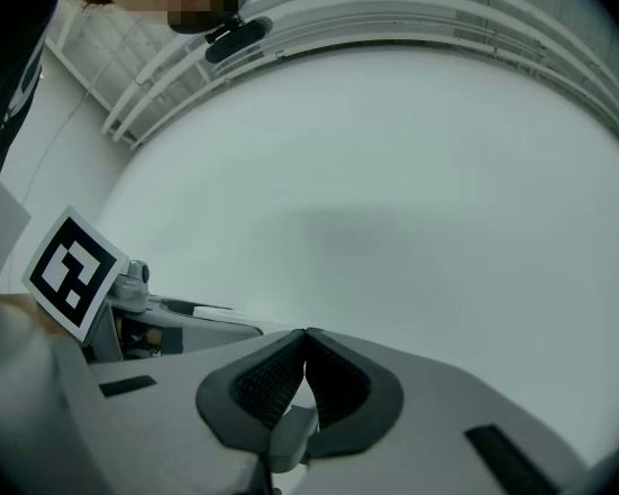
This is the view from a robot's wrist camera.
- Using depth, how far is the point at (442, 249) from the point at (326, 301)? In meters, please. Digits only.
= 0.16
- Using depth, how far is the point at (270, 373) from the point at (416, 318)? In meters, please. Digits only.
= 0.17
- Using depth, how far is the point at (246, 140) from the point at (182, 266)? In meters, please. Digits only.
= 0.36
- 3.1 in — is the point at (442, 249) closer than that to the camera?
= No.
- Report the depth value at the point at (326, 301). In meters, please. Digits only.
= 0.20
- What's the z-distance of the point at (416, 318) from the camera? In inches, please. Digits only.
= 7
